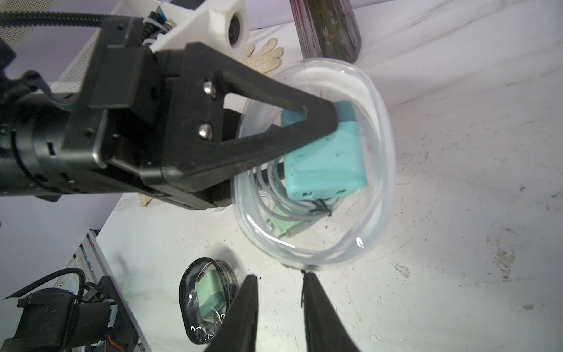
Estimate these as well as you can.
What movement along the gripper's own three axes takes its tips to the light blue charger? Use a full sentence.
The end effector reaches the light blue charger with its fingertips after moving 22 mm to the right, 45 mm up and 27 mm forward.
